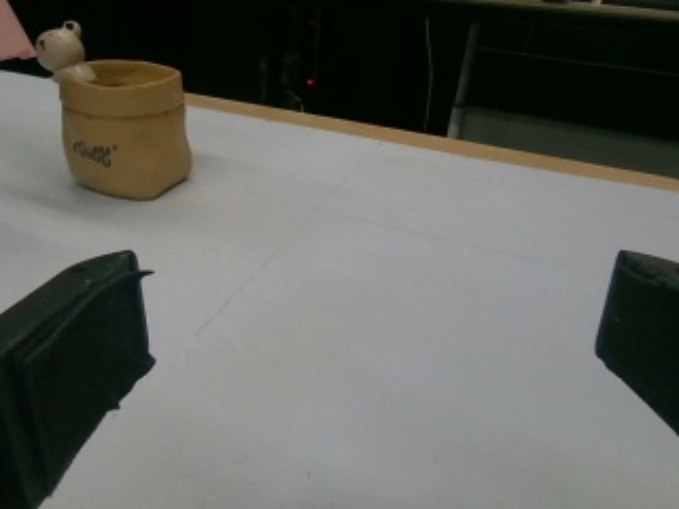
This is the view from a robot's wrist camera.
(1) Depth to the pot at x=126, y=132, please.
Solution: Somewhere near 28.6 centimeters.
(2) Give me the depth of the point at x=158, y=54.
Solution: I'd say 133.4 centimeters.
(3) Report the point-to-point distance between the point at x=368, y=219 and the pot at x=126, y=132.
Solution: Around 16.3 centimeters.
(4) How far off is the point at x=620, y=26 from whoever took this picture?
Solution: Roughly 92.4 centimeters.
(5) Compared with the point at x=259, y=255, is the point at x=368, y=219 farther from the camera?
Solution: yep
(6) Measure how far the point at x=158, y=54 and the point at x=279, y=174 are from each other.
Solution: Somewhere around 120.8 centimeters.
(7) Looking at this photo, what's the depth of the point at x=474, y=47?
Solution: Somewhere near 150.1 centimeters.
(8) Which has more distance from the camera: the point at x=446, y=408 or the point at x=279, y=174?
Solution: the point at x=279, y=174
